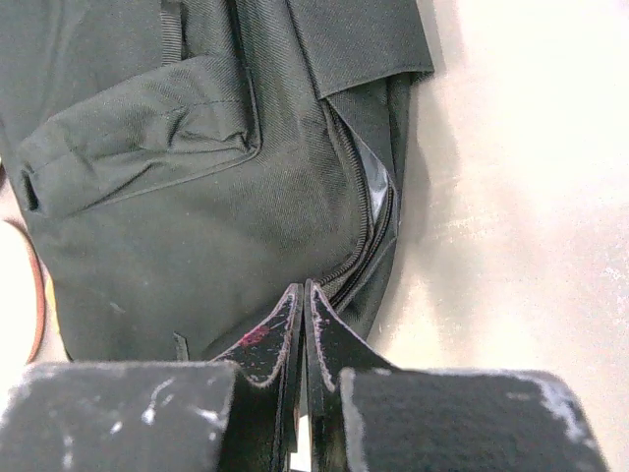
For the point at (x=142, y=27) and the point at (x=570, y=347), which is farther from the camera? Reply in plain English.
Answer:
Looks like the point at (x=142, y=27).
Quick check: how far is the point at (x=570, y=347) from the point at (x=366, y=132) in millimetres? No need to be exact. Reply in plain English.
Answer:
140 mm
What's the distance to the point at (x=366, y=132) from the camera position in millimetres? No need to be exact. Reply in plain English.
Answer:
It's roughly 176 mm from the lens.
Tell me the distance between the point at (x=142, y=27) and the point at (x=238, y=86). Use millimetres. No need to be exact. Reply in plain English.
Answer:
~85 mm
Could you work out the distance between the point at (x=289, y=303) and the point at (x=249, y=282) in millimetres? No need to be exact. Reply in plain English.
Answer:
About 119 mm.
